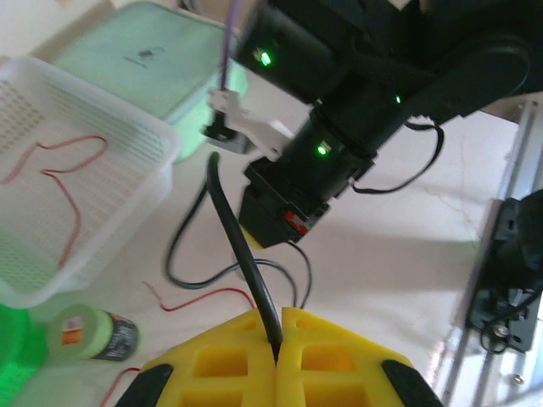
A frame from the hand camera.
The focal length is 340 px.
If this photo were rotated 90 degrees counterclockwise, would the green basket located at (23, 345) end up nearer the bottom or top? Bottom
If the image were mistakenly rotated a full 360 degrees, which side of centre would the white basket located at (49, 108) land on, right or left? Left
